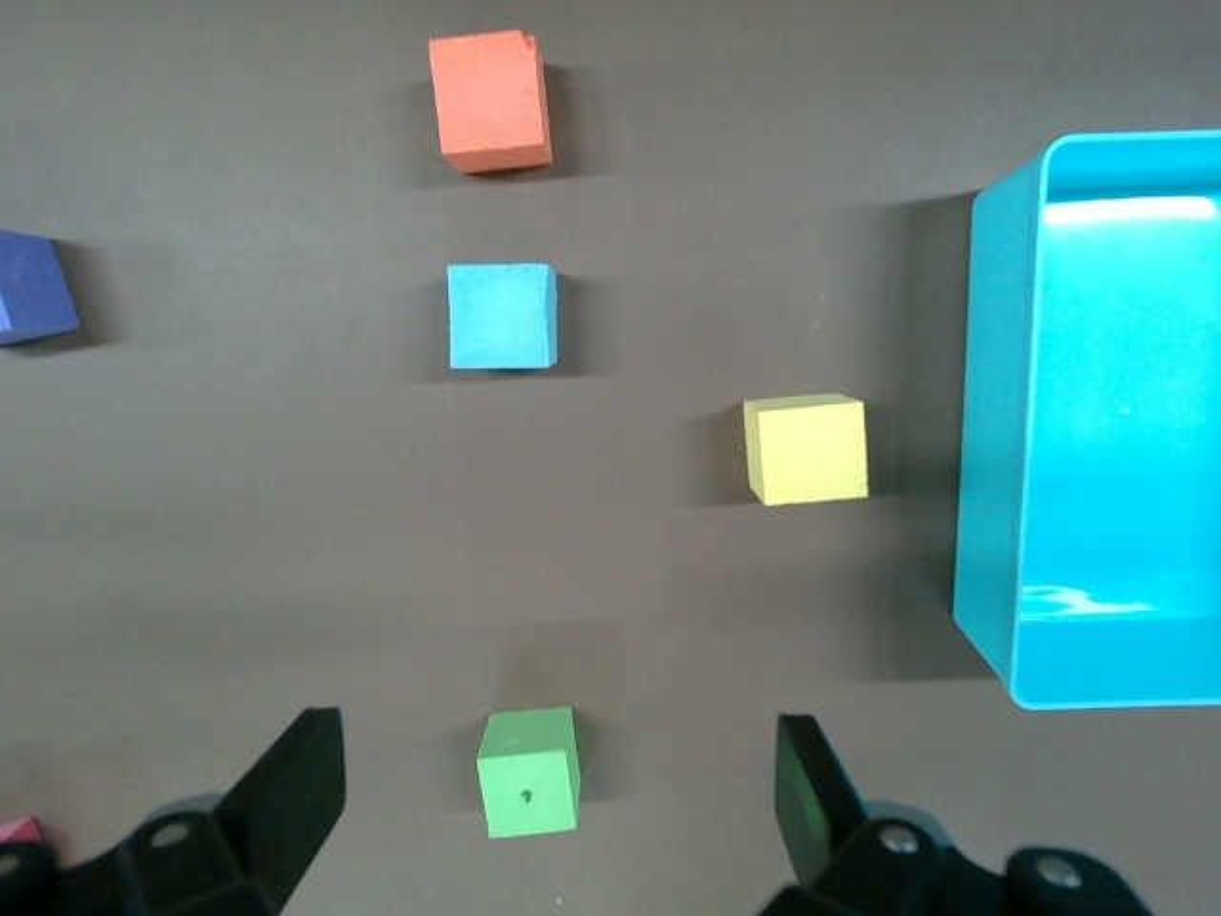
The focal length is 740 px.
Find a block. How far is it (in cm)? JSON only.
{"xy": [489, 86], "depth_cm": 41.8}
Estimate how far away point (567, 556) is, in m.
0.524
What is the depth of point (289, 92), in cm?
47.1
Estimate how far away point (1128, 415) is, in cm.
49.6
